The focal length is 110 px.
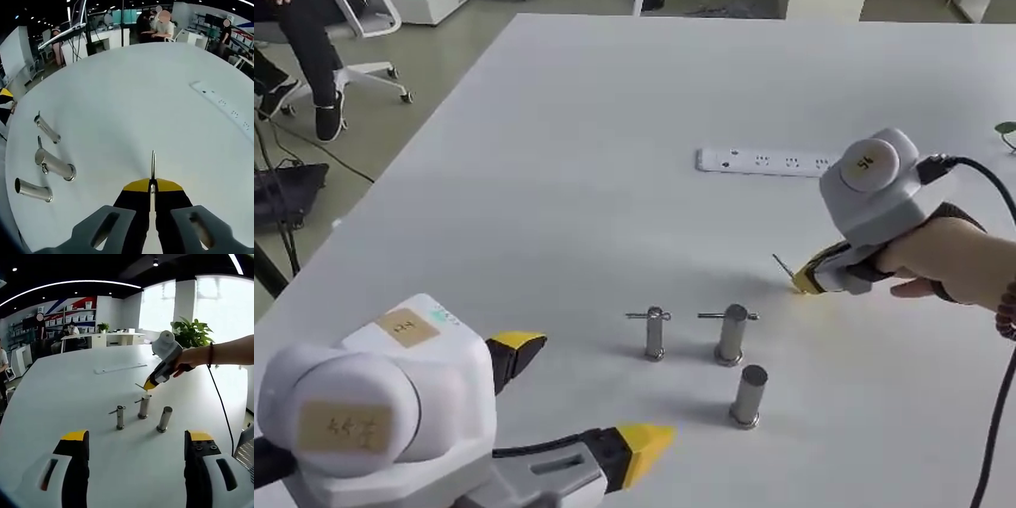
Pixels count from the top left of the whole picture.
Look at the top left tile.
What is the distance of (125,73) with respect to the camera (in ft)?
0.943

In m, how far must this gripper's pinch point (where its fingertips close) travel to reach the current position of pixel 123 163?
0.042

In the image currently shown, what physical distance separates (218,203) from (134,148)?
0.498ft

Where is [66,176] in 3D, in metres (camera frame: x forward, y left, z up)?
(0.130, 0.088, -0.067)

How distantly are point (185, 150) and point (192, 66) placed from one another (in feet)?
1.109

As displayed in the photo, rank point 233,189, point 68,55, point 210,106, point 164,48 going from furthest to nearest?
point 68,55 > point 164,48 > point 210,106 > point 233,189

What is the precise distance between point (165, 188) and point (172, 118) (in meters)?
0.130

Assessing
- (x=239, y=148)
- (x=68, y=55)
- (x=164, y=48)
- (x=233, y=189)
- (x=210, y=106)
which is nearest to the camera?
(x=233, y=189)

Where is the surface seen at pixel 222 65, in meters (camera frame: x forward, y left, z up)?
(0.362, -0.479, 0.336)

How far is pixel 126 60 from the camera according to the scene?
1.154ft

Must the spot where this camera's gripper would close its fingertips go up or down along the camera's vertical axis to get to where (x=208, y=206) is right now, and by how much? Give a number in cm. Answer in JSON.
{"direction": "down", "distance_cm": 4.3}

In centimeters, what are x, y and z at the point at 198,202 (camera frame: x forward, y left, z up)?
(9.9, -8.7, -9.9)

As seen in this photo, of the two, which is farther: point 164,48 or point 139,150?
point 164,48

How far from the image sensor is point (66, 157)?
15.9cm

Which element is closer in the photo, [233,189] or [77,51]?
[233,189]

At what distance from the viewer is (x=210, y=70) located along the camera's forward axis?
30.2 cm

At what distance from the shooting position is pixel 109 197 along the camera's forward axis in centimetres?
12.1

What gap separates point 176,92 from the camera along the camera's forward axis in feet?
0.731

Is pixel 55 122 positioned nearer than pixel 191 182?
No

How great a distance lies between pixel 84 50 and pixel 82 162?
1946mm

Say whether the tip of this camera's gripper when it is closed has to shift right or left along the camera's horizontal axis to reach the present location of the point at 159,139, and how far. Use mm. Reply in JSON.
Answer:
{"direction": "right", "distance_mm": 21}

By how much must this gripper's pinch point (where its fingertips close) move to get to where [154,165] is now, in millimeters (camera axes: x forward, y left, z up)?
(15, -9, 15)

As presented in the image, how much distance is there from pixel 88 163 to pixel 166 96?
0.626 ft

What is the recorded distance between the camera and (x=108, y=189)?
0.418 feet

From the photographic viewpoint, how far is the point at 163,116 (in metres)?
0.185

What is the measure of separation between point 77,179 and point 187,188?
151 millimetres

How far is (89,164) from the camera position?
5.88 inches
